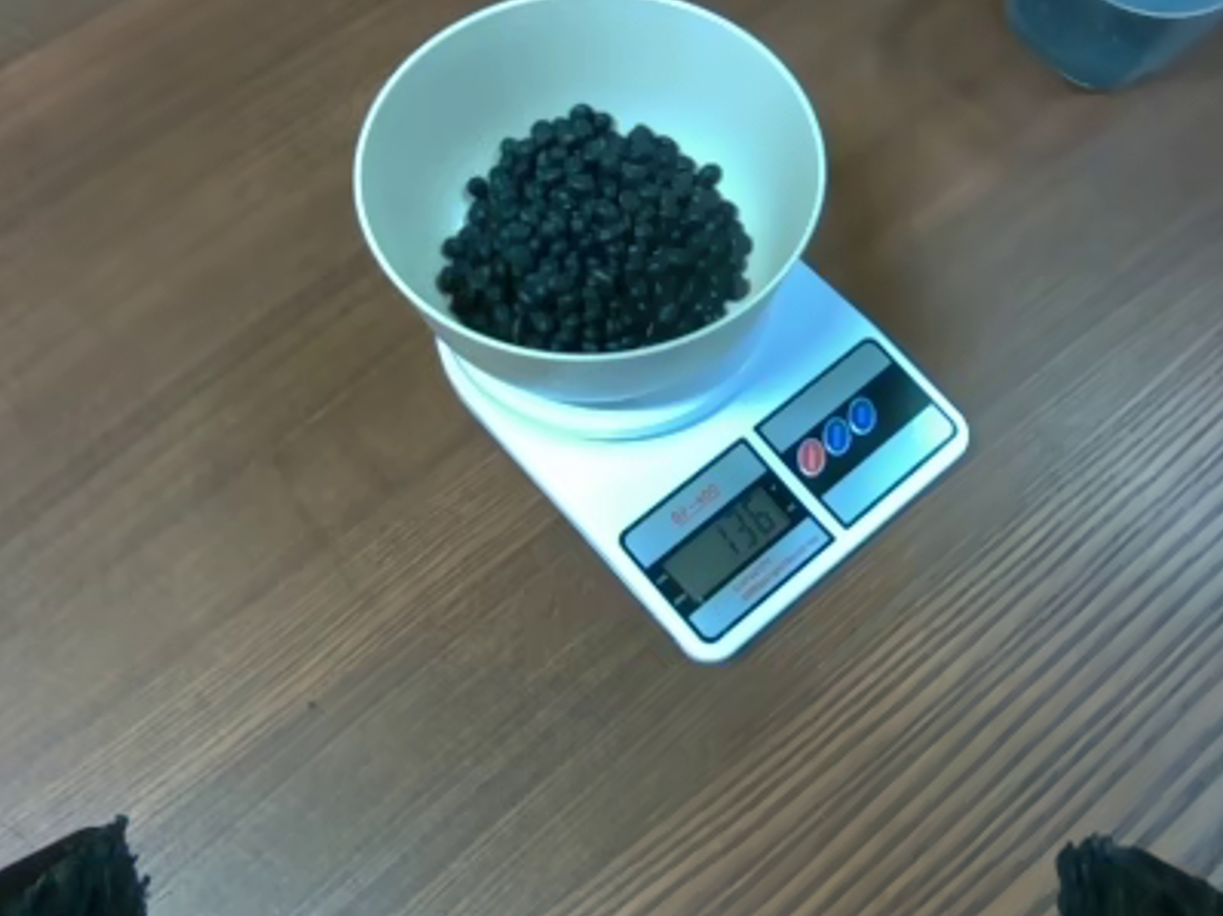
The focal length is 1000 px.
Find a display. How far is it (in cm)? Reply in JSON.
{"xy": [749, 522], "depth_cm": 39.1}
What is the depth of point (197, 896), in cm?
36.3
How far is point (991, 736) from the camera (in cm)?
38.1
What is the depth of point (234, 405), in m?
0.434
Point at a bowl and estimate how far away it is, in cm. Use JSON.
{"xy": [626, 53], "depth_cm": 39.6}
